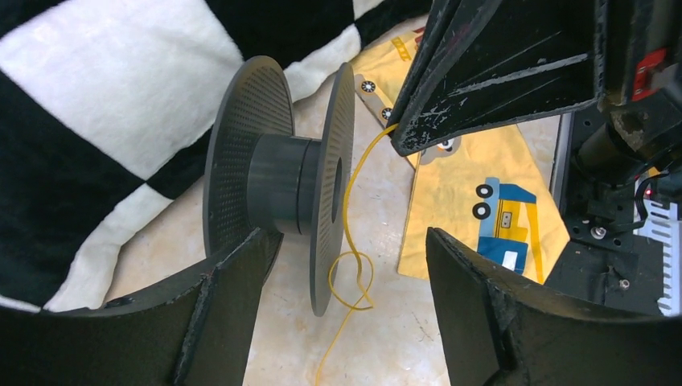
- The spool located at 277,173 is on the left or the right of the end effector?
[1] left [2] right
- [1] left
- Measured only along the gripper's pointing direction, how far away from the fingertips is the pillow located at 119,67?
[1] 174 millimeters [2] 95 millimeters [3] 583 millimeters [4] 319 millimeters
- [1] 174 millimeters
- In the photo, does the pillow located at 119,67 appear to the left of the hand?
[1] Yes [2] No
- [1] Yes
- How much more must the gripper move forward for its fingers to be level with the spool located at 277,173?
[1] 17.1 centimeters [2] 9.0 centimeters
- [2] 9.0 centimeters
